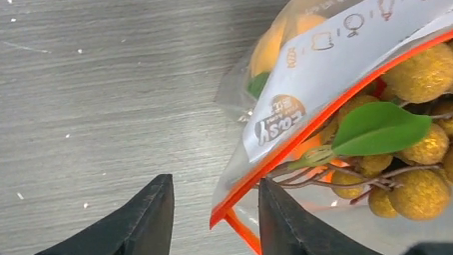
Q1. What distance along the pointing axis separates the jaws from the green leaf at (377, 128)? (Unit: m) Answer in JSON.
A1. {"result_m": 0.030}

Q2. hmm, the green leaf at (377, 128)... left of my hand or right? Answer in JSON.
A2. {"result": "right"}

